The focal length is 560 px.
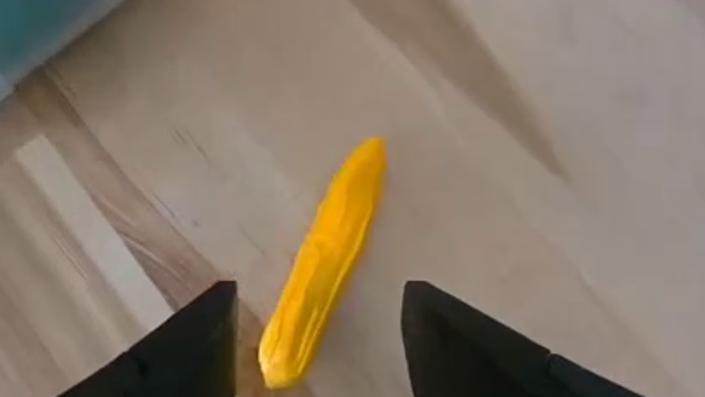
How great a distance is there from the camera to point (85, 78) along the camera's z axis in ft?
0.492

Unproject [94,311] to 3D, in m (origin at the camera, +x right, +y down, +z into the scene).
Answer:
(-0.064, 0.028, 0.132)

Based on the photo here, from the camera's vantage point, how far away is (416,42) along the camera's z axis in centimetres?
17.0

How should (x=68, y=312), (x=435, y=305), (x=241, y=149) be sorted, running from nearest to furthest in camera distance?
(x=435, y=305) → (x=68, y=312) → (x=241, y=149)

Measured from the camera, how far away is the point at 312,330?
0.130m

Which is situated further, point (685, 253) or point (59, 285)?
point (685, 253)

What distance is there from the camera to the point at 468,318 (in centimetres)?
9.0

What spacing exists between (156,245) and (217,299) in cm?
5.5

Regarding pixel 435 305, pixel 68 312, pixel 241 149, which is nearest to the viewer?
pixel 435 305

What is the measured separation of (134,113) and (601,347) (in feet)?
0.454

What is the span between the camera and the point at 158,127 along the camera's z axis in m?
0.149

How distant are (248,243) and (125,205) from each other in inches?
1.34

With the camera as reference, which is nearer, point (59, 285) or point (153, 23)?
point (59, 285)

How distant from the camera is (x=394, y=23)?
17.1 cm

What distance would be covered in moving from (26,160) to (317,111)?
8.0 centimetres

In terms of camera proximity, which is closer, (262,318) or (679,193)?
(262,318)

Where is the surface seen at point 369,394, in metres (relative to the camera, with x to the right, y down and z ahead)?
(0.004, 0.048, 0.138)

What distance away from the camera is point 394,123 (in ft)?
0.529

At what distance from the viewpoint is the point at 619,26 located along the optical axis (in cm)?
18.4

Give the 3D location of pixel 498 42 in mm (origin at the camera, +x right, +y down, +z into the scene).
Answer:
(42, -46, 175)

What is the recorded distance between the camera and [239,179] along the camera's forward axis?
149 mm

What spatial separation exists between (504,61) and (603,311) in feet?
0.246

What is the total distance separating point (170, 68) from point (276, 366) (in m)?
0.088
